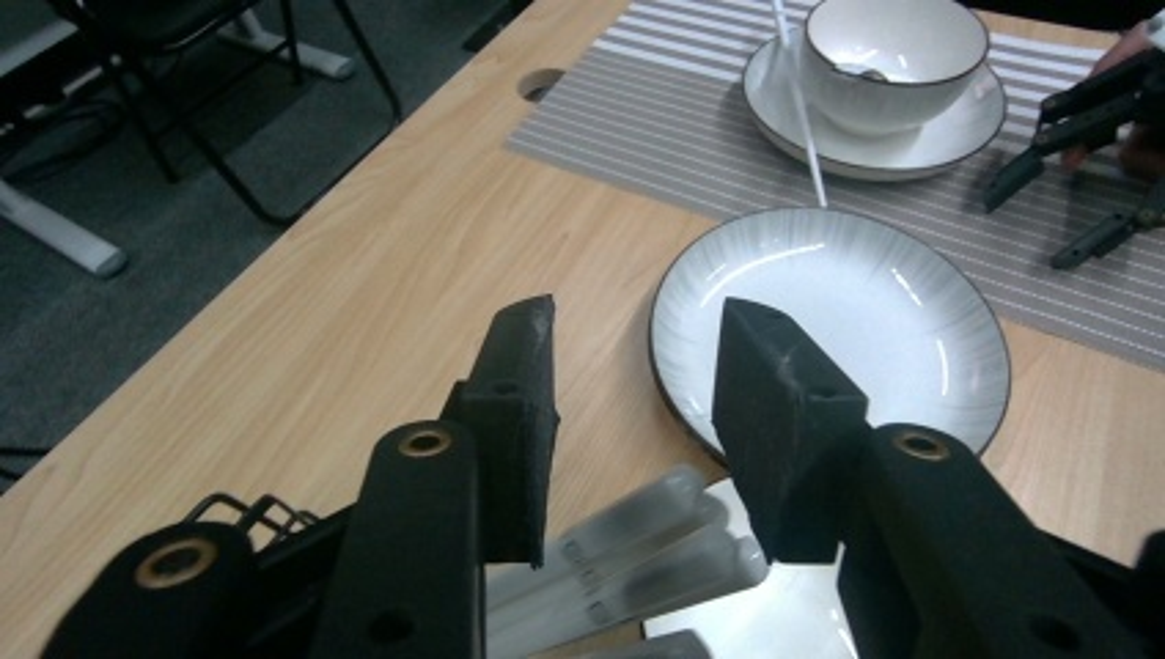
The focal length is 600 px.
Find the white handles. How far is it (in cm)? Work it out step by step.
Location: (647, 542)
Opposite edges: (598, 515), (630, 620)
Size in pixels = √((630 - 598)² + (620 - 515)²) = 110 px
Real size ≈ 2.0 cm
Depth = focal length × real size / size in pixels = 600 × 2.0 / 110 = 10.9 cm
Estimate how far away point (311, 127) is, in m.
1.49
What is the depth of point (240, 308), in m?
0.41
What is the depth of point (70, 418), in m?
1.09
